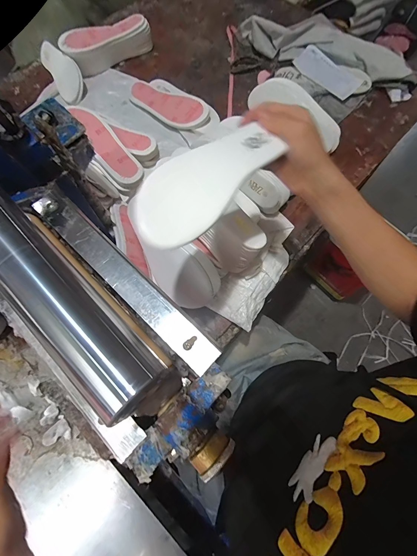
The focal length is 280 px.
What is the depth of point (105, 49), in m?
0.69
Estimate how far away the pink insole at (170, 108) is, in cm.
68.4
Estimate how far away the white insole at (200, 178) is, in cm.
30.6
